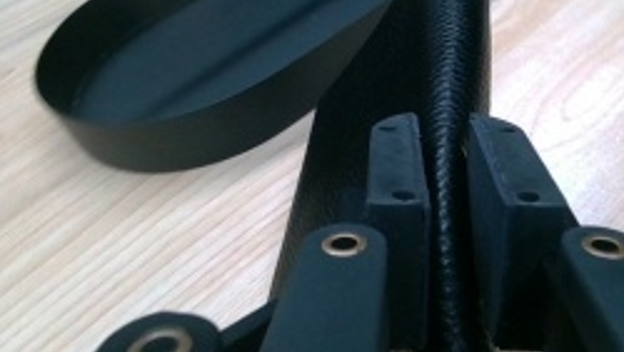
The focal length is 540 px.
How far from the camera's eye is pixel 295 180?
22.5cm

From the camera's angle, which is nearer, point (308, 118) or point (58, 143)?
point (308, 118)

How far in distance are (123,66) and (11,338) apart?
0.16 m

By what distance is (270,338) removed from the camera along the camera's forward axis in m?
0.06

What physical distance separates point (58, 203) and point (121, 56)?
10.7 centimetres

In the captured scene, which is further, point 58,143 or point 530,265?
point 58,143

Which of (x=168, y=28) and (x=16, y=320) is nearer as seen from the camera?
(x=16, y=320)

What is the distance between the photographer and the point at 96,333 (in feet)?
0.67

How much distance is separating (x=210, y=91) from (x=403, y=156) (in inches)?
8.14

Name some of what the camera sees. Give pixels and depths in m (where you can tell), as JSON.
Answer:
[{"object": "tray", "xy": [173, 136], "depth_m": 0.232}, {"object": "black case", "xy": [435, 66]}]

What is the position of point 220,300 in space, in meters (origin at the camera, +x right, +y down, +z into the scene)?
(-0.030, 0.043, 0.198)

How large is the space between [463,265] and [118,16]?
0.29 meters

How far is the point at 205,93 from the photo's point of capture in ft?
0.93

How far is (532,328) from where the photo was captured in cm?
7.8

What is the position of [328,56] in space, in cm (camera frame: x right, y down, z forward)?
(0.8, -5.3, 23.8)

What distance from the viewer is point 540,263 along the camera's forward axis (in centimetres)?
7.4

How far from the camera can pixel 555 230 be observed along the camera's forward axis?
0.07 meters

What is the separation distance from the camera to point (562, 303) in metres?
0.07
